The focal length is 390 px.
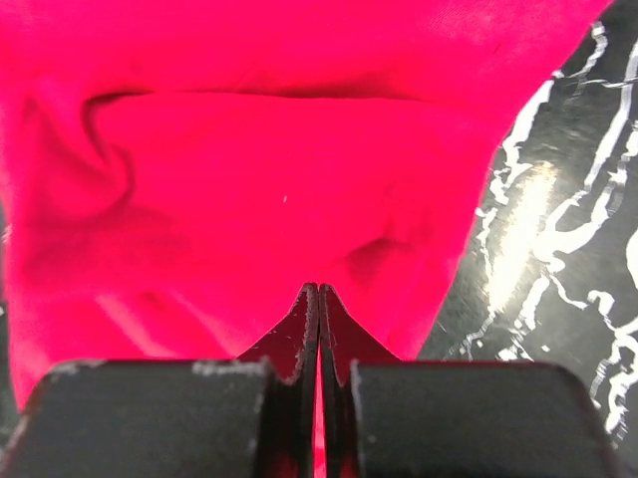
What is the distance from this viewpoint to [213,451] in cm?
3.0

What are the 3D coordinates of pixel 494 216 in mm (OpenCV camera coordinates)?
(74, -12, 168)

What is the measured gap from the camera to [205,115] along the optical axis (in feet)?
0.506

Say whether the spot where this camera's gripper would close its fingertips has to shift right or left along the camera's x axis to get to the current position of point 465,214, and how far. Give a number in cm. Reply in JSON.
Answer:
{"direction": "right", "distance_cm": 6.2}

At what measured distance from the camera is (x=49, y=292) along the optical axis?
0.555 feet

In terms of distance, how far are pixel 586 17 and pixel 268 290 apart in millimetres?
160

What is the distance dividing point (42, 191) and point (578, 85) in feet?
0.720

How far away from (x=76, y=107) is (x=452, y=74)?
14.5 cm

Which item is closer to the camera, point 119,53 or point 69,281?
point 119,53

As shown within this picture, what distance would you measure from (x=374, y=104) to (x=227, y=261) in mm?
91

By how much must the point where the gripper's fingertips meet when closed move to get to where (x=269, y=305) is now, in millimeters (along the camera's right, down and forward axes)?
(-22, 9, 27)

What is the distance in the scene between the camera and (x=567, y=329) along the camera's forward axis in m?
0.183

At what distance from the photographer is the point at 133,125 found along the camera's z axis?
0.155 metres

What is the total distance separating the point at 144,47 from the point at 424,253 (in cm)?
13.7

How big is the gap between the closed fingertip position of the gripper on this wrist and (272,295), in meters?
0.034

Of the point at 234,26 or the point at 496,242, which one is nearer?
the point at 234,26

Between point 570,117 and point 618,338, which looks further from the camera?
point 618,338

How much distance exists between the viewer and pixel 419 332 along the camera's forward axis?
0.176m

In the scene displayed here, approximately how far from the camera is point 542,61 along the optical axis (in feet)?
0.469

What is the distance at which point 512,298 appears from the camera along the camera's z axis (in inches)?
7.08

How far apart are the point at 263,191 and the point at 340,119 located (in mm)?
43

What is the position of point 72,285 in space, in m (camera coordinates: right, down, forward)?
(-0.110, 0.019, 0.170)

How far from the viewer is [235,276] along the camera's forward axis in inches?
6.87

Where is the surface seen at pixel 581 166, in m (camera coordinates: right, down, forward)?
(0.106, -0.031, 0.159)

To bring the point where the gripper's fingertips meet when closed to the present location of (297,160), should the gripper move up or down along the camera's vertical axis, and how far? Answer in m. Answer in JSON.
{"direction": "up", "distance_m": 0.053}
